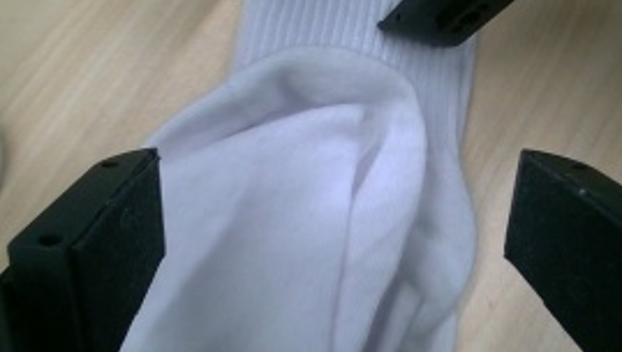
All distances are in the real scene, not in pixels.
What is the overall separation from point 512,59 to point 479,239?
0.210 feet

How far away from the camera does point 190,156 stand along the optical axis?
0.133m

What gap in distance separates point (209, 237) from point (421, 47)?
0.310 feet

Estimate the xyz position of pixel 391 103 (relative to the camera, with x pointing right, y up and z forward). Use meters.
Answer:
(0.020, 0.018, 0.125)

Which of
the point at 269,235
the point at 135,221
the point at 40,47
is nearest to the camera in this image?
the point at 135,221

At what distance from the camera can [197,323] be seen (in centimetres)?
12.4

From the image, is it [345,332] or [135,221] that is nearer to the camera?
[135,221]

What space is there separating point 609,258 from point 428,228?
0.233ft

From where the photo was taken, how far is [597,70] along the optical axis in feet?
0.562

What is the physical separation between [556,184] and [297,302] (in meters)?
0.062

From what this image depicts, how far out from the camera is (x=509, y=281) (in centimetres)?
15.2

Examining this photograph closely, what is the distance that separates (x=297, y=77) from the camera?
0.121 m

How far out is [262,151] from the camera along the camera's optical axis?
0.120 meters

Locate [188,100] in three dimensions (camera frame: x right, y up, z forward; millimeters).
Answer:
(-40, 24, 164)

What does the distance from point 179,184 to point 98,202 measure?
0.187 feet

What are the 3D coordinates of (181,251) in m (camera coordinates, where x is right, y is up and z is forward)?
(-0.033, -0.019, 0.127)

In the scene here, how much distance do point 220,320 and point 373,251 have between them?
4.1 centimetres

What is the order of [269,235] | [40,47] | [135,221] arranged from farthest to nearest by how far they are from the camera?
[40,47] > [269,235] > [135,221]

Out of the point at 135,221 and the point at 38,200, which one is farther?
the point at 38,200

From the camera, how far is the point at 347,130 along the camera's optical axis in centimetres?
12.2

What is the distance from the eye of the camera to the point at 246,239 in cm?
11.8

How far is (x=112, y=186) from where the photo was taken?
0.258 feet
